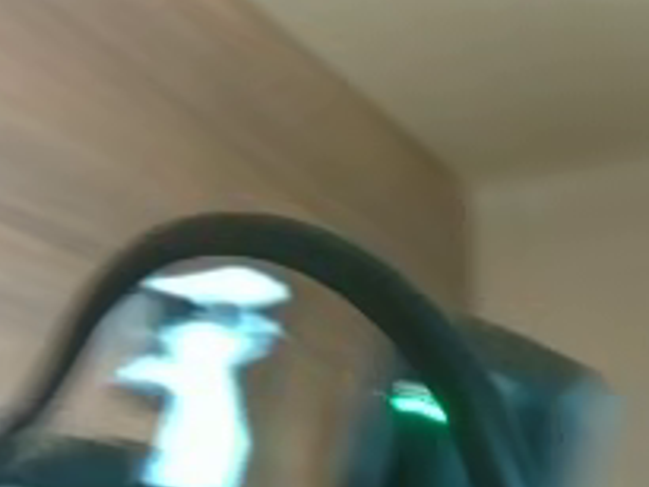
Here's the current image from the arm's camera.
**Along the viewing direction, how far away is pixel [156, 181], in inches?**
It's 26.9 inches away.

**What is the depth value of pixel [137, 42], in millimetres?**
About 697 millimetres.

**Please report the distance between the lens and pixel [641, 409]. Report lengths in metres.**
It's about 0.950 metres away.

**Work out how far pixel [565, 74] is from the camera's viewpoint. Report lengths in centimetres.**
Its depth is about 88.6 centimetres.

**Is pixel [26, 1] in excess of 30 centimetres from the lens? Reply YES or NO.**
YES

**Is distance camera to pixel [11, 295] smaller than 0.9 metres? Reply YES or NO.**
YES

